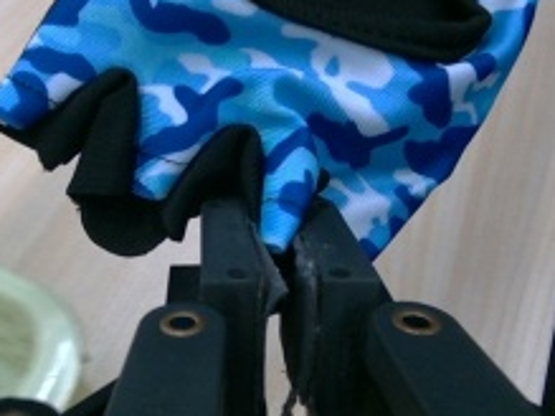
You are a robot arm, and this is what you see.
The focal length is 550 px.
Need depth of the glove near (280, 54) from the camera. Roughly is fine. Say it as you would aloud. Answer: ninety millimetres
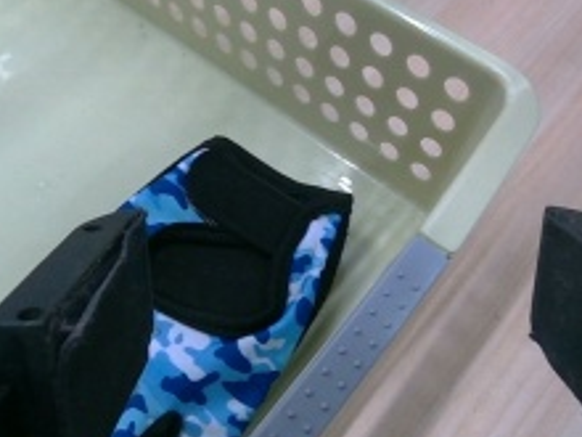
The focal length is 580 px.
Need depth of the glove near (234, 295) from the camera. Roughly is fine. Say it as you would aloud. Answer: one hundred ninety-seven millimetres
